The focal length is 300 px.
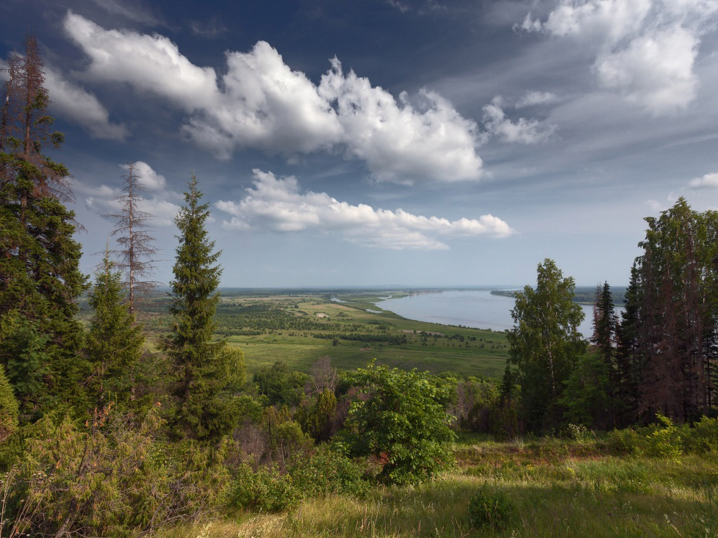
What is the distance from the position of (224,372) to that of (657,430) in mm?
19676

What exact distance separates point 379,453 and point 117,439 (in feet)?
23.9

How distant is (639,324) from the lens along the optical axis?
2248 centimetres

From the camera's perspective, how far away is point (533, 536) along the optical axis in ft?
14.2

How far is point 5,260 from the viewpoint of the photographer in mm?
11212

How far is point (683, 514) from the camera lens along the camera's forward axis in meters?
4.79

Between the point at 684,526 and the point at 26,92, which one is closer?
the point at 684,526

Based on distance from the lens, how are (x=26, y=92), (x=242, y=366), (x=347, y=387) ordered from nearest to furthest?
(x=26, y=92)
(x=242, y=366)
(x=347, y=387)

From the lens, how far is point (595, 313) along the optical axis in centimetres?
2874

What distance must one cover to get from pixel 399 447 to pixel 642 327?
2189 cm

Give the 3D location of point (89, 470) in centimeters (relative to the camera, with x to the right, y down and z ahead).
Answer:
(-391, 293, 425)

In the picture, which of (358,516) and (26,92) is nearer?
(358,516)

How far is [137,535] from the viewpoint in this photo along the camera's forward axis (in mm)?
4509

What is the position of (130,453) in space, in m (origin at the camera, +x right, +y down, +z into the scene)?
(-3.57, 2.89, 4.60)

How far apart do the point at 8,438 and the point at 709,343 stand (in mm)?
35740

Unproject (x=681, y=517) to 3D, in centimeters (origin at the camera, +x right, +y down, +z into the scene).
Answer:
(495, 384, 483)

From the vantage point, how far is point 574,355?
23.1m

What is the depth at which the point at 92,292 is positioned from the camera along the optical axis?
14.1 meters

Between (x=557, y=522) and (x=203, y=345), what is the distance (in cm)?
1450

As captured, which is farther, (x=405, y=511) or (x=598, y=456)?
(x=598, y=456)

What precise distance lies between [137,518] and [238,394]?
47.1 meters

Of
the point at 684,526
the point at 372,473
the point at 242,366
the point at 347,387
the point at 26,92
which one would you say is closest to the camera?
the point at 684,526

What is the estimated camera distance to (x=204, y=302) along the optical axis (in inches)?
582
